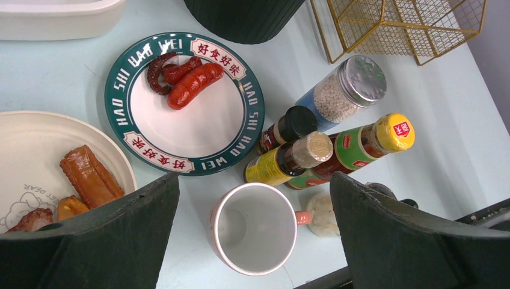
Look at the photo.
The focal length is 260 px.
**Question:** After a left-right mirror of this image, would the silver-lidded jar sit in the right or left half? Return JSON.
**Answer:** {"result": "left"}

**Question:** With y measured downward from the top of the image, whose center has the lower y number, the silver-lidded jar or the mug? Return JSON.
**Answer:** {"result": "the silver-lidded jar"}

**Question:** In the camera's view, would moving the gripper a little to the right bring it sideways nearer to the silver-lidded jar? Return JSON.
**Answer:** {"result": "yes"}

